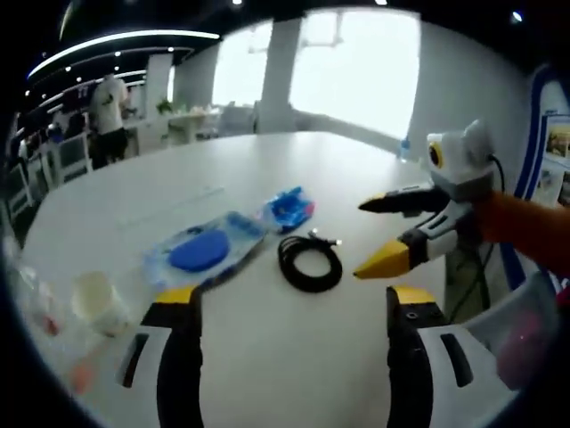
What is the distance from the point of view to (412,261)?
0.118 meters

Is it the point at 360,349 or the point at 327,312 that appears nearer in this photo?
the point at 360,349

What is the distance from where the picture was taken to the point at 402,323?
6.7 centimetres

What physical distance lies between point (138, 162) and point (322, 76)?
2.434 m

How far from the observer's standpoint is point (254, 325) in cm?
19.7

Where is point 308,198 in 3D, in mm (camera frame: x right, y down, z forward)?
(43, -30, 502)

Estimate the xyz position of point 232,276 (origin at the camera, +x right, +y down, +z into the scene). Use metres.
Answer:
(-0.088, 0.098, 0.255)

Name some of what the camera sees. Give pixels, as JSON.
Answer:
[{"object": "paper cup", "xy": [98, 300]}]

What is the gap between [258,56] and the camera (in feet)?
8.312

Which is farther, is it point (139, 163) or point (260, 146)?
point (260, 146)

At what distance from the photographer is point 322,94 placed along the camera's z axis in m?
2.193

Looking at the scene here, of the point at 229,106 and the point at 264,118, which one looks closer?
the point at 264,118

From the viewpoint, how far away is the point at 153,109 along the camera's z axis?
3.517m

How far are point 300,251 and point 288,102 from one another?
2809 mm

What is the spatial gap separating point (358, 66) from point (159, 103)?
3239 millimetres

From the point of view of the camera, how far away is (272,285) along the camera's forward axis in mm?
255

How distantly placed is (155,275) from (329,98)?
259.5 centimetres

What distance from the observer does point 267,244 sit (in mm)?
329
